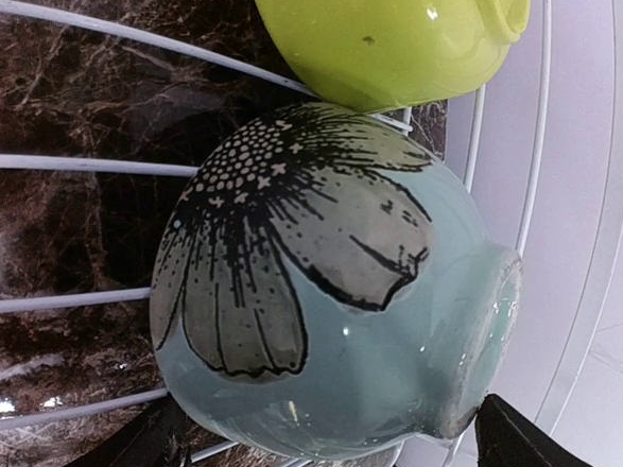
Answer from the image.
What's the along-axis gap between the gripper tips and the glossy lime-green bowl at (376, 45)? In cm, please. 3.3 centimetres
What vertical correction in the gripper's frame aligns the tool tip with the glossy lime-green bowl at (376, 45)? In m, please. up: 0.095 metres
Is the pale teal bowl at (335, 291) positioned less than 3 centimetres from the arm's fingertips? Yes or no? no
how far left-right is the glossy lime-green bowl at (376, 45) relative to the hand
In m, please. right: 0.011 metres
